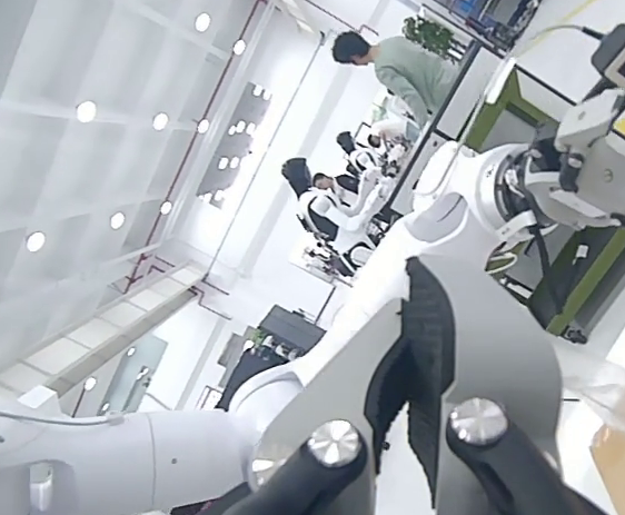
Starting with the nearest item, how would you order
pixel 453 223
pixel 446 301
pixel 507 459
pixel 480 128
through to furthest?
pixel 507 459, pixel 446 301, pixel 453 223, pixel 480 128

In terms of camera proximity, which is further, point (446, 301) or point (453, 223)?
point (453, 223)

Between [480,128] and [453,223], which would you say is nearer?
[453,223]

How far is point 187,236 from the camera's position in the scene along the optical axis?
7269 mm

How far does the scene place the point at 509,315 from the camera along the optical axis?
9.5 cm

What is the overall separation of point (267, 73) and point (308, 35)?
69.5 cm

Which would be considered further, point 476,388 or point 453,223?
point 453,223

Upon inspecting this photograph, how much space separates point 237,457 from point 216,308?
6.598 metres

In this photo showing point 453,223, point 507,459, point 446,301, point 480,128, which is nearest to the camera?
point 507,459

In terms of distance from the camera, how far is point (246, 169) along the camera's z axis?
23.045ft

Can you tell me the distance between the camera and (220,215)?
714.7cm

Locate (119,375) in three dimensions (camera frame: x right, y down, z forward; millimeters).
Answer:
(-2288, 1387, 6611)

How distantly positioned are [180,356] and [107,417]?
21.347 ft

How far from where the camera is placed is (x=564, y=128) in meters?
0.286

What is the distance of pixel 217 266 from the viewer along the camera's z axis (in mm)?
7183

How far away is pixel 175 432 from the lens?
0.502m

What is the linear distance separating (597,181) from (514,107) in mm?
1531

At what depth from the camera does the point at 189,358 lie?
265.22 inches

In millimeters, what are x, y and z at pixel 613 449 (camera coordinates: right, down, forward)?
(195, 128, 314)

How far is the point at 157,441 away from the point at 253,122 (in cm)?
676.9

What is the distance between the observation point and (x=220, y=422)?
524mm

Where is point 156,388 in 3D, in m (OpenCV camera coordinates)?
(-1.889, 1.560, 6.620)

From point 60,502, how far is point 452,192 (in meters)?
0.409
